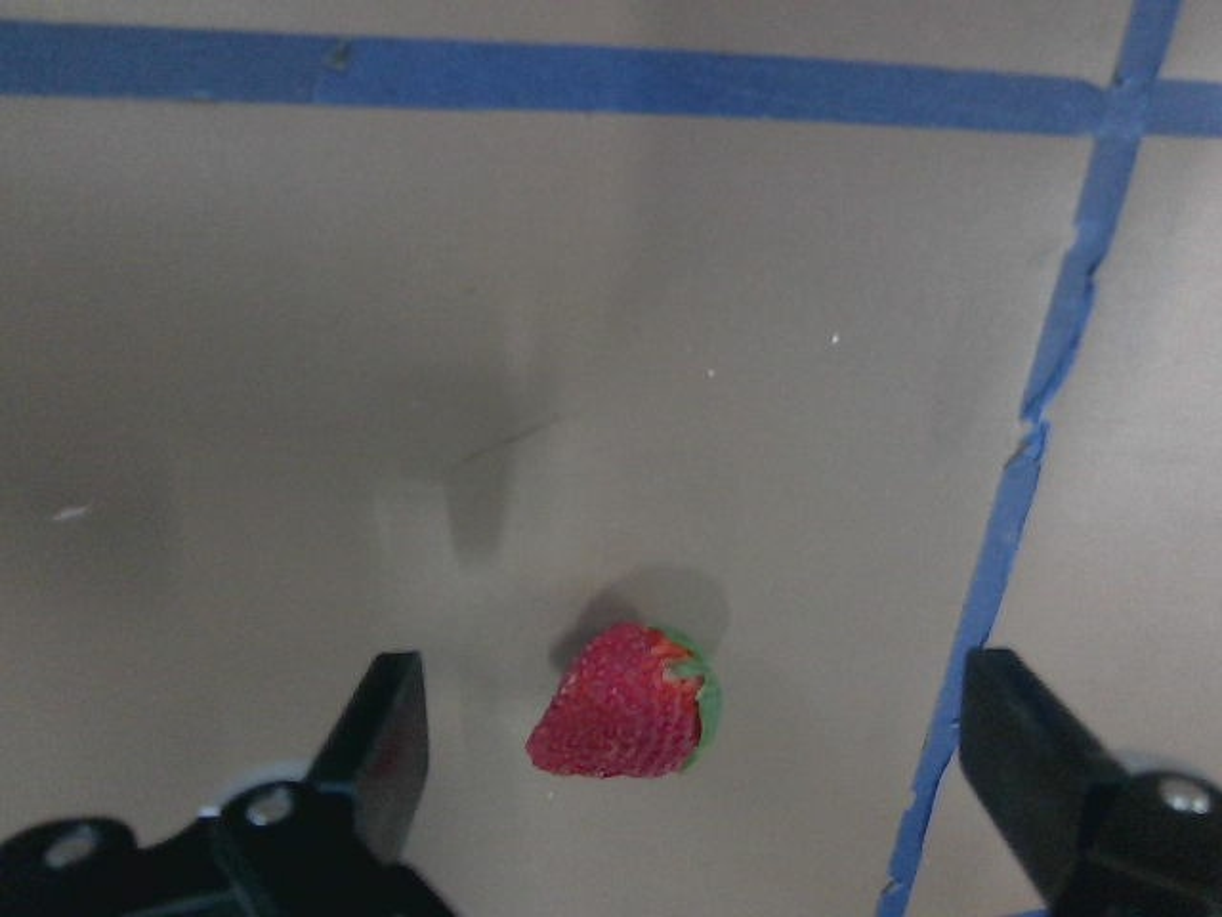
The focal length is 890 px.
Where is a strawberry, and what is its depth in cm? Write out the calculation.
Position in the image: (629, 702)
Endpoints: (597, 776), (679, 634)
Size in the image = sqrt((679 - 597)**2 + (776 - 634)**2) = 164 px
Physical size ~ 3.1 cm
Distance = focal length * physical size / size in the image = 890 * 3.1 / 164 = 16.8 cm
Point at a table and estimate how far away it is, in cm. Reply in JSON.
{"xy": [289, 383], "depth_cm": 15.1}
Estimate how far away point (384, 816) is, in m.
0.121
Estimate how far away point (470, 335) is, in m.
0.154
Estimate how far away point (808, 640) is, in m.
0.203
